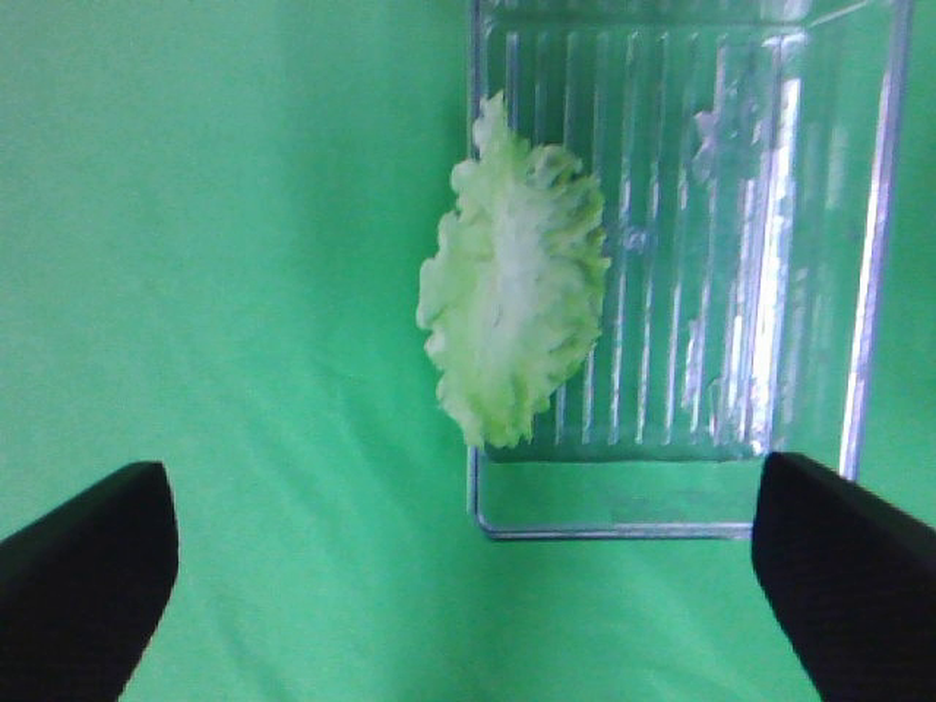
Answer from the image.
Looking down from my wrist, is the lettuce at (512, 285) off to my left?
no
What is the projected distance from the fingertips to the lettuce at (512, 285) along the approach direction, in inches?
5.4 inches from the fingertips.
